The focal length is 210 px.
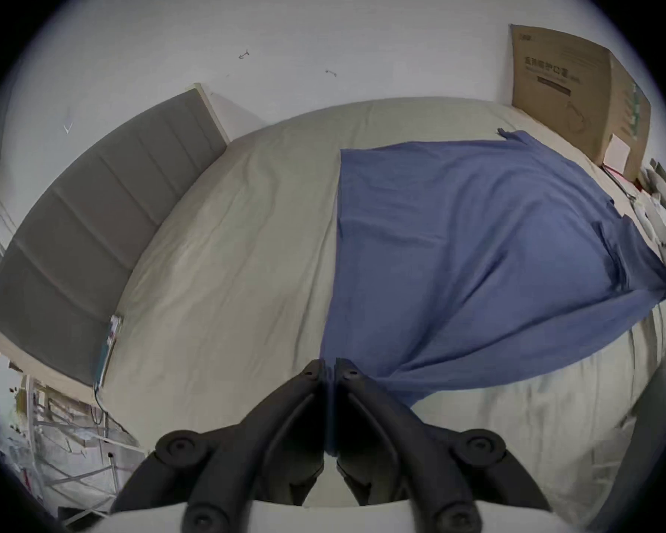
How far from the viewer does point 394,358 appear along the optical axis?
0.157 metres

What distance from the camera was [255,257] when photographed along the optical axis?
0.277m

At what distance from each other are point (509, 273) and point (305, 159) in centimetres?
43.5

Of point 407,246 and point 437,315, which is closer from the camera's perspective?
point 437,315

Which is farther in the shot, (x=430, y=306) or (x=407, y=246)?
(x=407, y=246)

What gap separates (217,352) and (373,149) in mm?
439

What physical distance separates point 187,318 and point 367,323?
23.8 centimetres

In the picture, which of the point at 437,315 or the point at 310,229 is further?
the point at 310,229

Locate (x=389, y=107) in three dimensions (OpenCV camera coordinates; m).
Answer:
(0.204, -0.573, 0.608)

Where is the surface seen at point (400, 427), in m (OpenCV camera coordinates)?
(0.021, 0.050, 0.051)

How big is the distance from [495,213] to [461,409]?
22.5 centimetres

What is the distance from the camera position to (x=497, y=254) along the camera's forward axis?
0.181 meters

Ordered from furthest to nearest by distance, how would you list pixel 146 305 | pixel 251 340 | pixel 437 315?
pixel 146 305
pixel 251 340
pixel 437 315

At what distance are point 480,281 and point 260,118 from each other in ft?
3.559

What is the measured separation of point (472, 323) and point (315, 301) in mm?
153

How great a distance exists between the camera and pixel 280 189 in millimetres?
377

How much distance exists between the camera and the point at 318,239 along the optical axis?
269 millimetres

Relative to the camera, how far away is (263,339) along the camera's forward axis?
0.201 meters

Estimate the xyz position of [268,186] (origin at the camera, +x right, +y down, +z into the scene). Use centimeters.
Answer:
(-13.0, -16.3, 39.8)

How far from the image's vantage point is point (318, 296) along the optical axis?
0.219 meters

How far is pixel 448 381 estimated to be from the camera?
0.134m

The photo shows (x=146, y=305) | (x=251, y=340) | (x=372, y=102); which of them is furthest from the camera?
(x=372, y=102)

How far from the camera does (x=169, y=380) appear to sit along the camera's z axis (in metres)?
0.186
